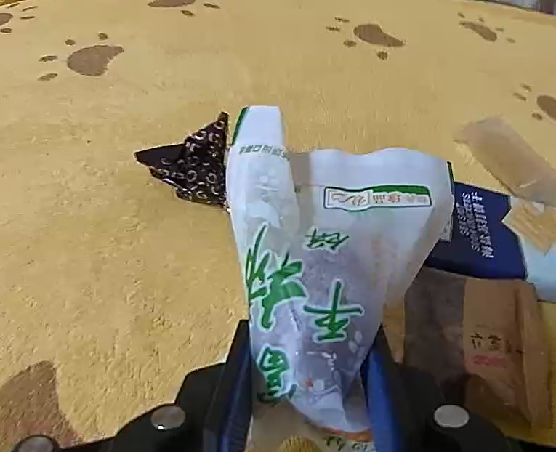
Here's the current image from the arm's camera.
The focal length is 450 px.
What's the distance to pixel x=432, y=333 from the camera position? Answer: Around 14.8cm
What's the distance to pixel x=115, y=202 from the camera position? Answer: Around 19.3cm
What's the distance to pixel x=166, y=85 from the camera position? Answer: Around 25.7cm
What's the distance to pixel x=235, y=378 from the camera position? Answer: Around 9.0cm
What's the distance to pixel x=219, y=133 from the camera position? Answer: Around 18.4cm
